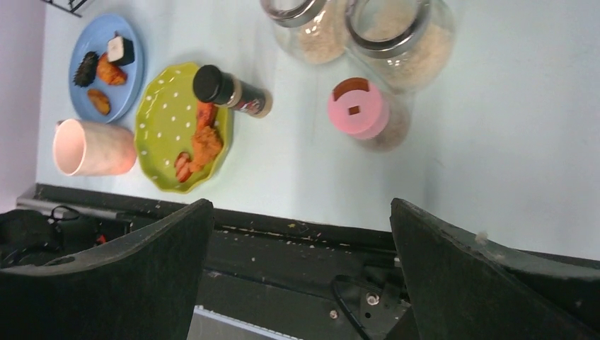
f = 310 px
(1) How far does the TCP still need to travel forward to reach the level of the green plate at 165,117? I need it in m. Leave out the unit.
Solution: 0.292
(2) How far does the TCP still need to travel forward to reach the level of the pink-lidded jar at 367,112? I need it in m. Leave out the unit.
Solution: 0.110
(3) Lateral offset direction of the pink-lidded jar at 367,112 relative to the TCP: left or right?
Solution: right
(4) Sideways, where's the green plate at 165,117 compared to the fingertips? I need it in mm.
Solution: left: 219
